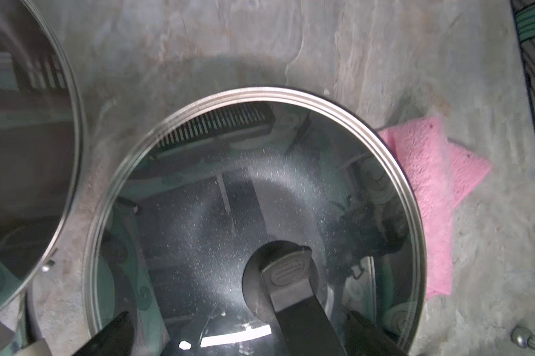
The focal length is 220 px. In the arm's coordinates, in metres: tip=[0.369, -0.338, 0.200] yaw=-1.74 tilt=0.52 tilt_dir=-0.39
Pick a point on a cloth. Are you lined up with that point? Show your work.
Cloth: at (444, 170)
Going straight down, the gripper lands at: (221, 242)
Offset right in the picture ~ 0.291 m
Offset up in the picture ~ 0.085 m
Picture right, in the arm's axes = (cos(yaw), sin(yaw)) = (cos(-1.74), sin(-1.74)) = (-0.168, -0.986)
Picture up, in the arm's axes = (-sin(yaw), cos(yaw)) = (0.986, -0.168)
Move = offset right * picture right + offset up * picture up = 0.291 * (-0.168, -0.986) + 0.085 * (0.986, -0.168) = (0.035, -0.301) m
Goal = tip + move = (0.369, -0.338) + (0.035, -0.301) = (0.404, -0.639) m
Distance to move = sqrt(0.035**2 + (-0.301)**2) = 0.303 m
Lined up (within 0.02 m)? 0.303 >= 0.02, so no
